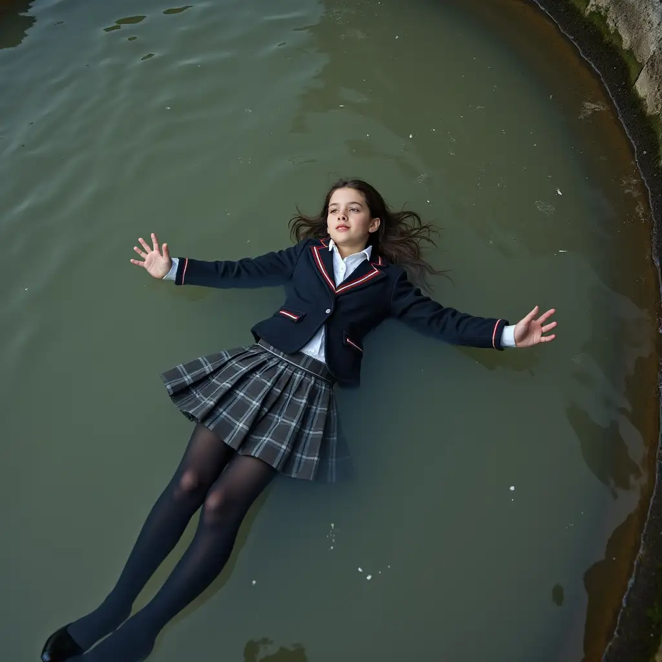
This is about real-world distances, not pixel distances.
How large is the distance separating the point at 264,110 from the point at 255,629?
10.0 ft

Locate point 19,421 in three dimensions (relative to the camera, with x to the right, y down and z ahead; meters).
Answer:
(-1.55, 0.45, 3.12)

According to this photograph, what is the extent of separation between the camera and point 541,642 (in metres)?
2.66

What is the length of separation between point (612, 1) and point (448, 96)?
1.18m

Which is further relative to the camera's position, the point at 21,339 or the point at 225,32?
the point at 225,32

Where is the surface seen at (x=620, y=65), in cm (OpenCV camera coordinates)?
(186, -171, 404)

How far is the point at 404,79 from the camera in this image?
168 inches

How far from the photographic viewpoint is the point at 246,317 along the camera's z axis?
134 inches

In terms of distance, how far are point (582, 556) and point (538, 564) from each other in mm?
204

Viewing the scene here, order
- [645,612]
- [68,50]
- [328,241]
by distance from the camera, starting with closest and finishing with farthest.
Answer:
1. [645,612]
2. [328,241]
3. [68,50]

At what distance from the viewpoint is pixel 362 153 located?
3.91 meters

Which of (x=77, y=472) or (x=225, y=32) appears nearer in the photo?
(x=77, y=472)

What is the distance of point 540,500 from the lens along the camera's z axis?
295 centimetres

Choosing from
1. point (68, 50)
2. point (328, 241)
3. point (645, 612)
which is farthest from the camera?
point (68, 50)

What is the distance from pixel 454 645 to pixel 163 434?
1.64 metres

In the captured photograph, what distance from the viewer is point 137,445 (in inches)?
121

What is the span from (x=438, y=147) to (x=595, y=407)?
1.84 metres

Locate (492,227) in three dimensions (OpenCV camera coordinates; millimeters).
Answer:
(938, -604, 3658)

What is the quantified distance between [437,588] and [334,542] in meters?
0.49

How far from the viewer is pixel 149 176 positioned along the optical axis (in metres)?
3.84

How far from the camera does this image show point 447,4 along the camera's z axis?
15.0 ft

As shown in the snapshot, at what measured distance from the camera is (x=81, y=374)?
325cm

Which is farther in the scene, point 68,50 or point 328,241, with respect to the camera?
point 68,50
